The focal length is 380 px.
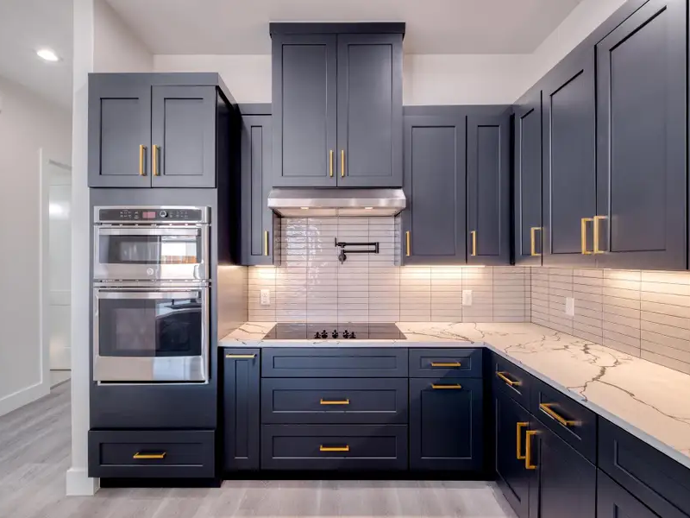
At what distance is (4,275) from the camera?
3.26 meters

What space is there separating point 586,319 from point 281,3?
8.51 ft

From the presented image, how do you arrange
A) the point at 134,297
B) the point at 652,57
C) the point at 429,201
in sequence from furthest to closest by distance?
the point at 429,201 > the point at 134,297 > the point at 652,57

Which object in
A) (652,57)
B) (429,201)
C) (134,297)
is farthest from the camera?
(429,201)

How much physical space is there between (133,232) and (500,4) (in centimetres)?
253

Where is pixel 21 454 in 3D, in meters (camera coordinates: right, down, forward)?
(-2.24, 1.35, 2.58)

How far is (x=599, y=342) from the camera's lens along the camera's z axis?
6.95 feet

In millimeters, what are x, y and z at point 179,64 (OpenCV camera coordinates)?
(-1234, -1452, 2801)

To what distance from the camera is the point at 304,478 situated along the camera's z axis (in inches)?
90.0

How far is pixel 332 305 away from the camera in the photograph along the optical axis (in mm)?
2858

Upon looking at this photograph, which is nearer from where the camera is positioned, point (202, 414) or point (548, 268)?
point (202, 414)

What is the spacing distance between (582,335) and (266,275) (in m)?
2.11

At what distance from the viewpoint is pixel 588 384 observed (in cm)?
145

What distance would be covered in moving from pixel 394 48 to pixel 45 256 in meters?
3.72

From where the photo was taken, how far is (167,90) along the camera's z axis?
6.98 ft

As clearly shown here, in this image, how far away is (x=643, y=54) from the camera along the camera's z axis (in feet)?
4.49

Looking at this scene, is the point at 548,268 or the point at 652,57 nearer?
the point at 652,57

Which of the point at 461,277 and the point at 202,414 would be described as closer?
the point at 202,414

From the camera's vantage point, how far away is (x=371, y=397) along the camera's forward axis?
7.33 feet

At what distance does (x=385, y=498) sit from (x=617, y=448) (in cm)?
134

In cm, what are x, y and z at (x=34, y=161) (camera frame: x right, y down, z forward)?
(-298, -93, 359)

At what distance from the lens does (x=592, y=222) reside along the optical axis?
165 cm

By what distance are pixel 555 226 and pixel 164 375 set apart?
7.43 feet
